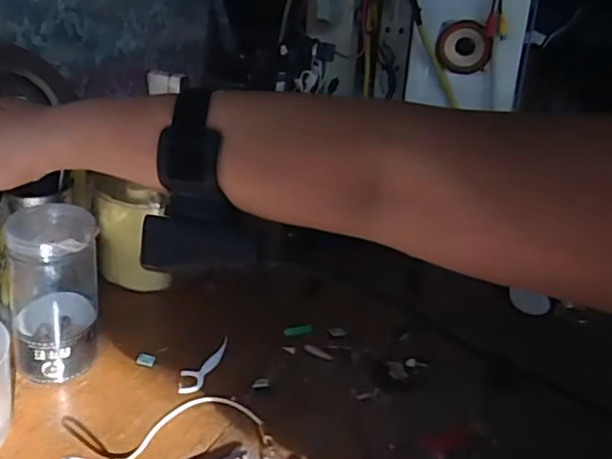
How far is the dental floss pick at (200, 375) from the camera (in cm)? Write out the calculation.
Edges: (226, 337), (178, 394)
Actual size ≈ 6.1 cm
Size in the image = √((226 - 178)² + (394 - 337)²) = 75 px
Focal length ≈ 560 px
Distance from the camera = focal length · actual size / size in the image = 560 · 6.1 / 75 = 45.5 cm
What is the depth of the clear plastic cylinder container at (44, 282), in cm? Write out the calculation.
Edges: (50, 203), (49, 384)
Actual size ≈ 14.1 cm
Size in the image = √((50 - 49)² + (384 - 203)²) = 181 px
Distance from the camera = focal length · actual size / size in the image = 560 · 14.1 / 181 = 43.6 cm
